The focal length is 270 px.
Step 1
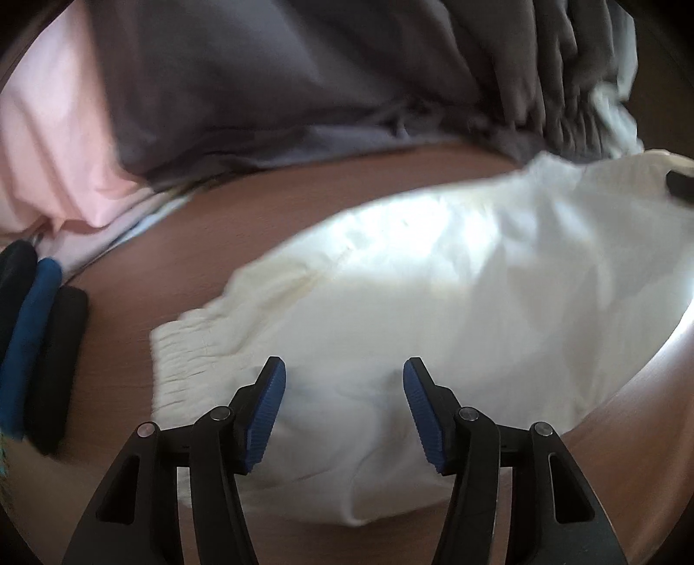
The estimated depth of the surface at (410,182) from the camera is 0.26 m.
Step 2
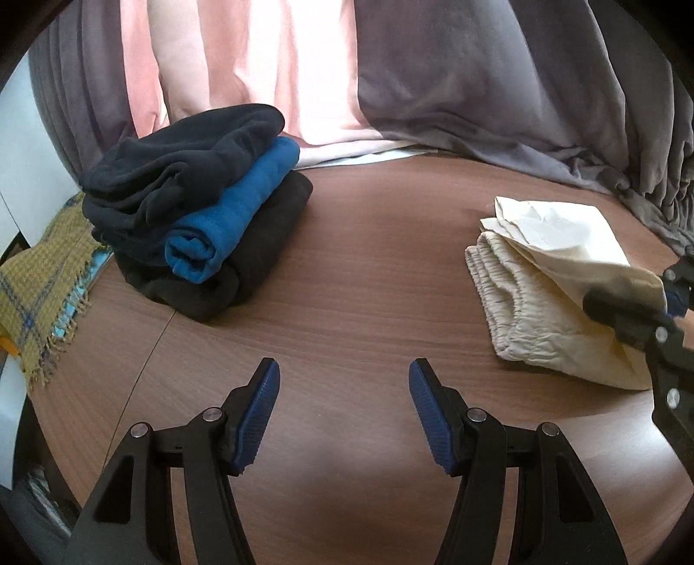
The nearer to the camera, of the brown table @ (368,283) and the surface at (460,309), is the surface at (460,309).
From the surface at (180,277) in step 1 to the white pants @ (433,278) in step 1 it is 0.22 m.
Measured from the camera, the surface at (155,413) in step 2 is 0.17 m away.
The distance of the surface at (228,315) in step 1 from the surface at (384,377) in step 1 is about 0.11 m.
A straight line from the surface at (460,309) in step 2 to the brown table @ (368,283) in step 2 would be 0.08 m long.
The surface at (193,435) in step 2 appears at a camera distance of 0.06 m.
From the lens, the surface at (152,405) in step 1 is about 0.14 m away.
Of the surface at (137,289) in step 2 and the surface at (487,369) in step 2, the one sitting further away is the surface at (137,289) in step 2.
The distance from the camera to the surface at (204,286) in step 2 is 0.21 m.
